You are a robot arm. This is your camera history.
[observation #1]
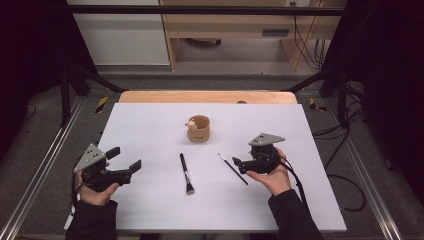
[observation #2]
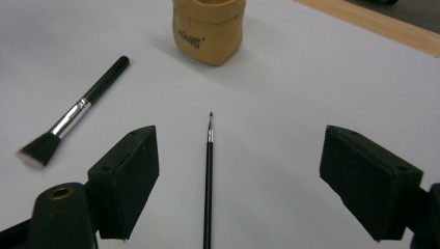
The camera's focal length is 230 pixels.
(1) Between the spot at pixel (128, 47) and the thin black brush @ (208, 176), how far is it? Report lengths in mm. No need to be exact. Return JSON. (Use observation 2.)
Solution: {"value_mm": 203}
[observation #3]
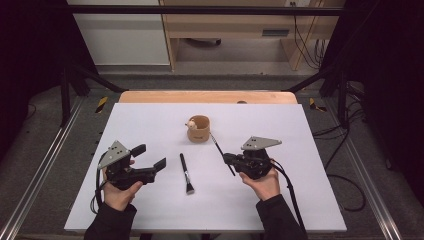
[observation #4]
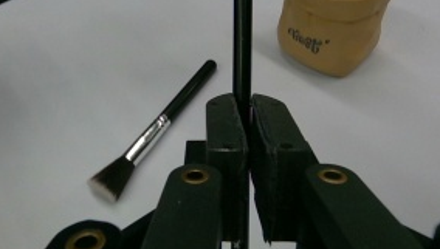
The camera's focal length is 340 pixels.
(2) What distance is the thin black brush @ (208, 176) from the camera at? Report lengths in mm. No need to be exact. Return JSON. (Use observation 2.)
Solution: {"value_mm": 197}
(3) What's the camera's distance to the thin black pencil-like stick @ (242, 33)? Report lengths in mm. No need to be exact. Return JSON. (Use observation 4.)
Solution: {"value_mm": 85}
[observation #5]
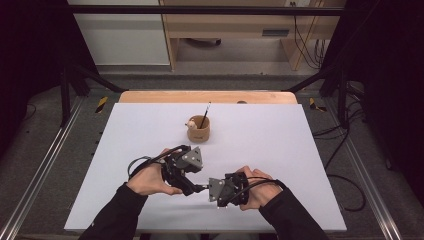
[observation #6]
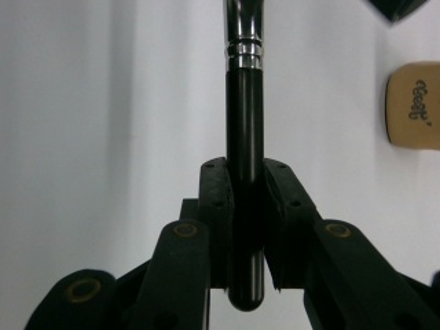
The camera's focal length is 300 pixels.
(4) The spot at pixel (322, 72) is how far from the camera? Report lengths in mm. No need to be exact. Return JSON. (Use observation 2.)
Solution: {"value_mm": 270}
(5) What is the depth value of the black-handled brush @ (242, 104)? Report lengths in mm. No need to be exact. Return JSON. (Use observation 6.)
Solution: {"value_mm": 80}
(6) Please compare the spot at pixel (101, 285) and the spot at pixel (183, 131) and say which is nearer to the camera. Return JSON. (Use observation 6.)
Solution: {"value": "spot at pixel (101, 285)"}
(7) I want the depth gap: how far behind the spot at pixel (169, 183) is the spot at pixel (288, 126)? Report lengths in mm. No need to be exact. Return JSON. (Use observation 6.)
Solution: {"value_mm": 43}
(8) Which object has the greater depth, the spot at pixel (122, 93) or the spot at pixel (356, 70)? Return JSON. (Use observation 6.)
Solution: {"value": "spot at pixel (356, 70)"}
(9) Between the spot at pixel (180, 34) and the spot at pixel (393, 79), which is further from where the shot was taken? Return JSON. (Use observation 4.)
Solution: {"value": "spot at pixel (180, 34)"}
